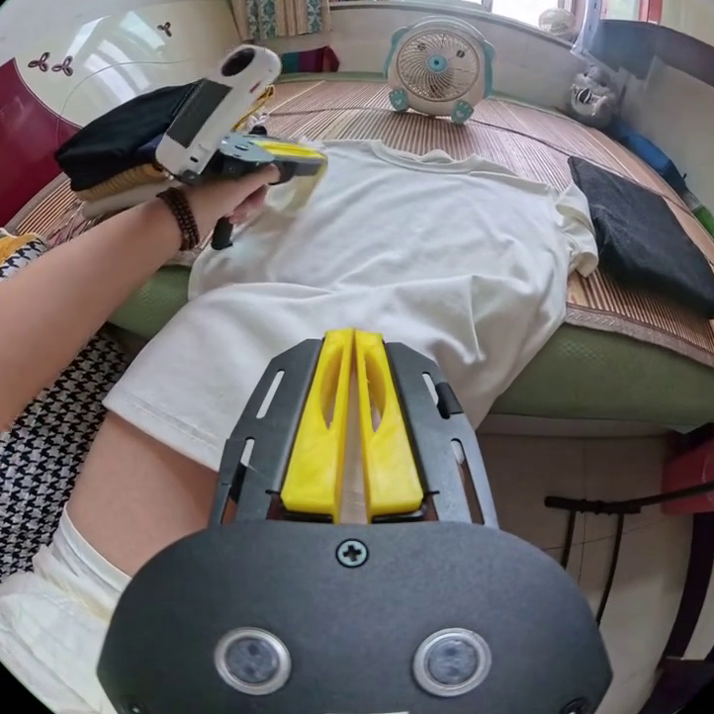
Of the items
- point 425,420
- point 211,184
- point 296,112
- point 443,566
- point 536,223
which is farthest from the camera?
point 296,112

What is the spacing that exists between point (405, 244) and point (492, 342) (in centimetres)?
15.7

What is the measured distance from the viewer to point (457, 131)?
1.735ft

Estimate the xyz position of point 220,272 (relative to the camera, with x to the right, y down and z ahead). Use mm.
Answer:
(-166, -100, 301)

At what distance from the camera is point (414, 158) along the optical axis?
42.2 cm

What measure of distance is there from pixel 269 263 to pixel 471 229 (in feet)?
0.874

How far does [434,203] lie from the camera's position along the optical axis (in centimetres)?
35.8

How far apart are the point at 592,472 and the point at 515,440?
0.293 meters

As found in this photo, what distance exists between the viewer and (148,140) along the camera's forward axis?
0.234 meters

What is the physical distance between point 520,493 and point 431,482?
761mm

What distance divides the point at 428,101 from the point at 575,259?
0.605m

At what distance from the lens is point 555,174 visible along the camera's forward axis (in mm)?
421

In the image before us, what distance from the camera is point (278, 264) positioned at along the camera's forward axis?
307mm

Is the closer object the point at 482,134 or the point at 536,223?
the point at 536,223

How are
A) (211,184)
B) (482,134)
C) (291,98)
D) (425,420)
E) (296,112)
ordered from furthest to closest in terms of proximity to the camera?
(291,98)
(296,112)
(482,134)
(211,184)
(425,420)

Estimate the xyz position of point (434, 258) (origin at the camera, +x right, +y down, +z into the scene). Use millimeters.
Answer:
(92, -116, 308)

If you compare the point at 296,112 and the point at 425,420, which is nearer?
the point at 425,420

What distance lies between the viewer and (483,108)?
69.6 cm

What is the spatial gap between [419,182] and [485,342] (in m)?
0.293

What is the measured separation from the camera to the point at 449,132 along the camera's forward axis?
520 millimetres

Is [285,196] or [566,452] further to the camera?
[566,452]

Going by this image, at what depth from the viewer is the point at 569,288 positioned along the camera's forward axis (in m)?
0.283

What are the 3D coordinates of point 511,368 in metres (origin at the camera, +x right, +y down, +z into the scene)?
(0.166, 0.014, 0.270)
